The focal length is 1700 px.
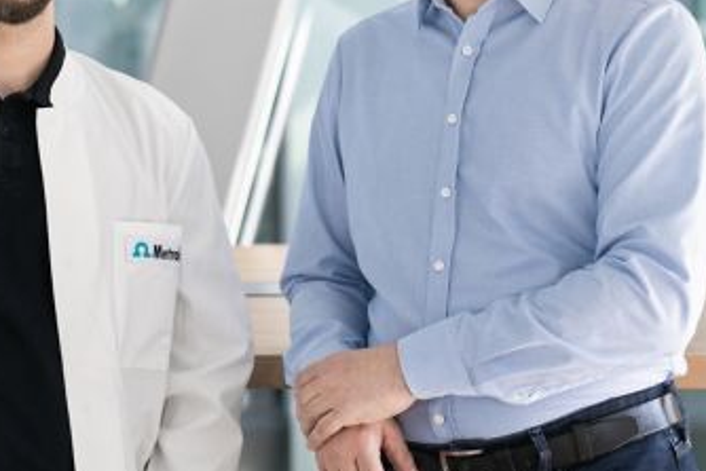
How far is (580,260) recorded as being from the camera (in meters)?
1.84

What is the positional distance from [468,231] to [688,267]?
0.23 metres

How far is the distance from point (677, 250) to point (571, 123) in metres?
0.18

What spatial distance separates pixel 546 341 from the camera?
1.74 m

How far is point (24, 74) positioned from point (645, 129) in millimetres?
687

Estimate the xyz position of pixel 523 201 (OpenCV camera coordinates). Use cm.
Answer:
(18, -4, 182)

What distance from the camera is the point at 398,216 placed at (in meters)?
1.89

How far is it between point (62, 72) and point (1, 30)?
0.29 ft

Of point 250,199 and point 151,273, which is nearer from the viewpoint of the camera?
point 151,273

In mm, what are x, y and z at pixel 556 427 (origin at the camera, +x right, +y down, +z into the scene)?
(216, 204, 1827)

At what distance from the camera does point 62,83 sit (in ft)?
6.26

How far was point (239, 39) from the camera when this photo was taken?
361 cm

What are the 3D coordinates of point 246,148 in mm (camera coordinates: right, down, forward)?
(-232, -189, 3691)

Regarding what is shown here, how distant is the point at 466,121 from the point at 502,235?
13 centimetres

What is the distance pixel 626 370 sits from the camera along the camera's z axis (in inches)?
72.5

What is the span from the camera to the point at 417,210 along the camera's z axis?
73.9 inches

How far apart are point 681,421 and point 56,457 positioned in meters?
0.69

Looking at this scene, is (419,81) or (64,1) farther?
(64,1)

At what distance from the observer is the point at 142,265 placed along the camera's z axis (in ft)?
6.26

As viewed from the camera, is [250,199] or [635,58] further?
[250,199]

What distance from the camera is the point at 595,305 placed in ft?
5.70
